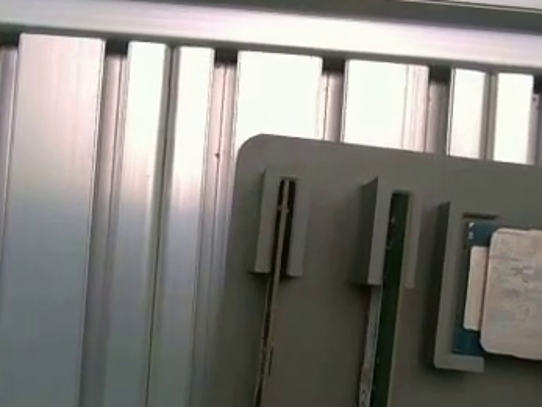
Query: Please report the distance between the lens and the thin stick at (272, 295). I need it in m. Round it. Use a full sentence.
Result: The estimated depth of the thin stick at (272, 295) from the camera is 0.19 m.
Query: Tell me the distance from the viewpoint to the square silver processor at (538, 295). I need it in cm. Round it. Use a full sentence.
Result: Relative to the camera, the square silver processor at (538, 295) sits at a depth of 21 cm.
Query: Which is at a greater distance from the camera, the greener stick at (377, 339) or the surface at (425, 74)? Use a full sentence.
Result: Seen from the camera, of the greener stick at (377, 339) and the surface at (425, 74) the further one is the surface at (425, 74).
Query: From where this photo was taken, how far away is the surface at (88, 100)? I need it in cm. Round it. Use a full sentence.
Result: From the viewpoint of this photo, the surface at (88, 100) is 23 cm away.
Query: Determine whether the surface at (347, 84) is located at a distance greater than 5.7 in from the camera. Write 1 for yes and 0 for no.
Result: 1
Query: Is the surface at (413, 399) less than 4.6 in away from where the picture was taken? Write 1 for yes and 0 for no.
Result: 0
